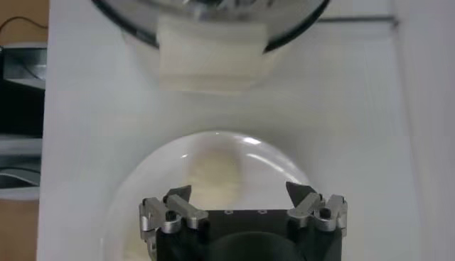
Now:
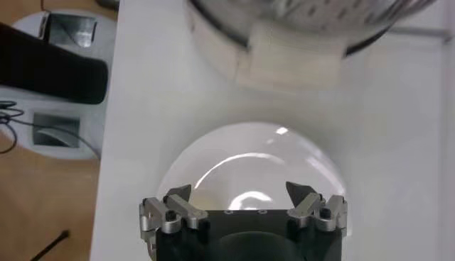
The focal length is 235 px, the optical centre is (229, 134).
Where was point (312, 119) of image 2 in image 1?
[271, 121]
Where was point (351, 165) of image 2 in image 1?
[319, 164]
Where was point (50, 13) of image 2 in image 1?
[3, 48]
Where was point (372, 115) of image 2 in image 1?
[333, 109]
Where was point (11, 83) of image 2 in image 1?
out of view
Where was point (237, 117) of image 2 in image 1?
[191, 128]
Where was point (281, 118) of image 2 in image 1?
[238, 123]
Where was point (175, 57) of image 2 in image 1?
[118, 74]
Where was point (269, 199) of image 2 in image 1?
hidden
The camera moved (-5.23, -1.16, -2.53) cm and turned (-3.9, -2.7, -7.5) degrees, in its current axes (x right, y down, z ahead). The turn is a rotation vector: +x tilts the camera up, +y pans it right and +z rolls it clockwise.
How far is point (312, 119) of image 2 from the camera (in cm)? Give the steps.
Match in image 1: (271, 121)
Lens distortion: small
With the camera's turn undone = (271, 121) rotated by (3.9, 2.7, 7.5) degrees = (285, 111)
Parallax in x = 285 - 312 = -27 px
Pixels from centre = 285 - 229 = 56 px
Depth = (focal length × move right - pixels from centre × move ahead) / parallax = (235 × (-5.23) - 56 × (-2.53)) / (-27) = (-1229.05 - (-141.68)) / (-27) = -1087.37 / (-27) = 40.3 cm
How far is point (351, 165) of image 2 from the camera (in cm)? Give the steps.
Match in image 1: (319, 164)
Lens distortion: small
With the camera's turn undone = (319, 164) rotated by (3.9, 2.7, 7.5) degrees = (327, 161)
Parallax in x = 327 - 351 = -24 px
Pixels from centre = 327 - 229 = 98 px
Depth = (focal length × move right - pixels from centre × move ahead) / parallax = (235 × (-5.23) - 98 × (-2.53)) / (-24) = (-1229.05 - (-247.94)) / (-24) = -981.11 / (-24) = 40.9 cm
